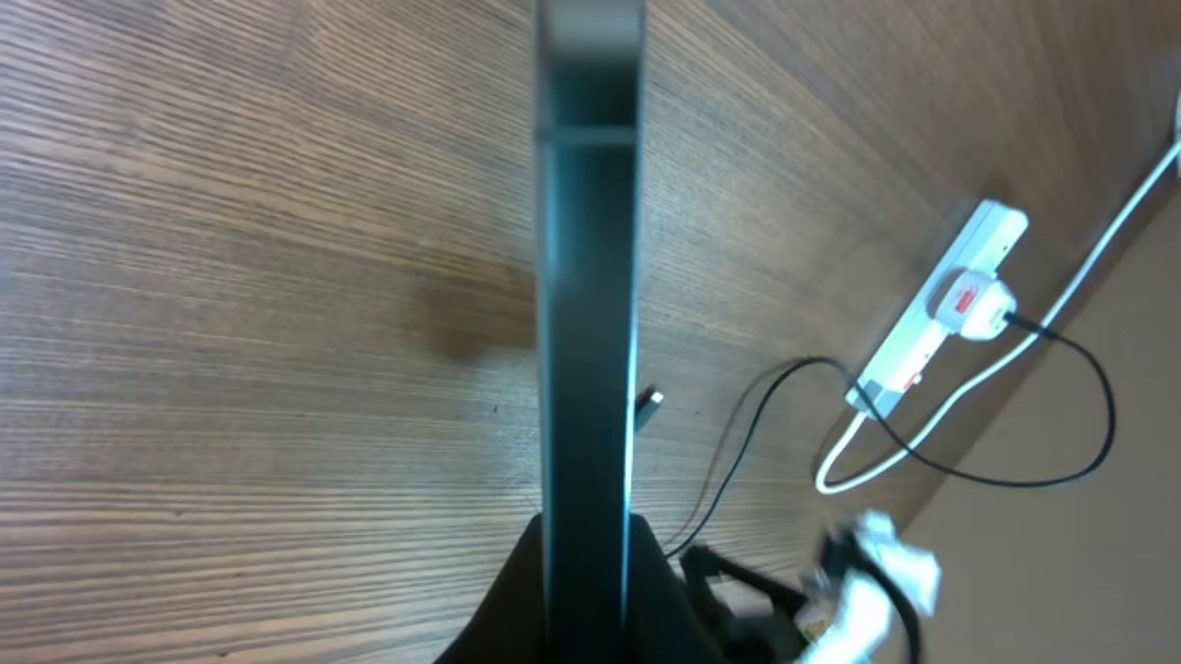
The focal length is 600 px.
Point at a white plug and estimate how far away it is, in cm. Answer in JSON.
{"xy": [973, 305], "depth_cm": 46.4}
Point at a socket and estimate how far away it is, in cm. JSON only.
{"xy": [993, 227], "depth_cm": 47.9}
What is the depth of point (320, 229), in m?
0.23
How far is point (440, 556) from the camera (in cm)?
36.8
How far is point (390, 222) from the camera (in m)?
0.24
